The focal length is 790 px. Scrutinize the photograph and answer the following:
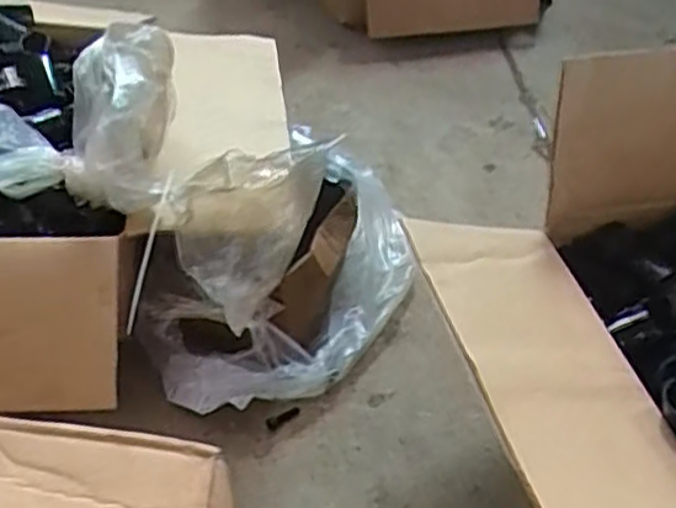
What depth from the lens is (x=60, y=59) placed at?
0.77m

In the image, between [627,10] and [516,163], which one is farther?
[627,10]

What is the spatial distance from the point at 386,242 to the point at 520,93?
373 mm

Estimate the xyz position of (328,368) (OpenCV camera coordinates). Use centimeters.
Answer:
(-0.9, 9.8, 68.2)

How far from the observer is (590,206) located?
2.200ft

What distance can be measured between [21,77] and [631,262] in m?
0.57

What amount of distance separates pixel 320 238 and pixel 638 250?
0.28 meters

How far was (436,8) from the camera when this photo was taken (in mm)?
1029

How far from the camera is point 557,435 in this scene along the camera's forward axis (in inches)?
19.46

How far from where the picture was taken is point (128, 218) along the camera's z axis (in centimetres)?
61.9

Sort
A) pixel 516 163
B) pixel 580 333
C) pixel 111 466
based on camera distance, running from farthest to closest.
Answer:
pixel 516 163
pixel 580 333
pixel 111 466

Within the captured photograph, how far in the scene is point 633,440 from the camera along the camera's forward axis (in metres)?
0.51

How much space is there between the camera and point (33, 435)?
503 millimetres

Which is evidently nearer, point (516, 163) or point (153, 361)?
point (153, 361)

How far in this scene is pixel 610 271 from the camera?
2.268 feet

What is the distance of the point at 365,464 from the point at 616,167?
317 mm

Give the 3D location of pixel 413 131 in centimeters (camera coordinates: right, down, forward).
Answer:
(8.9, -14.6, 94.9)

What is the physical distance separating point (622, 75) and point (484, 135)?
13.86 inches

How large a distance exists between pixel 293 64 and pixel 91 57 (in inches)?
17.66

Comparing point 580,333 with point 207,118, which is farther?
point 207,118

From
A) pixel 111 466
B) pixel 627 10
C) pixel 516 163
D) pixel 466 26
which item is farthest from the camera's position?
pixel 627 10

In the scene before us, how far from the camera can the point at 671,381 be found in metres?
0.54

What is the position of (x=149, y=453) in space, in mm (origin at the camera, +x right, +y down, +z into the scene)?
(-119, 125, 497)
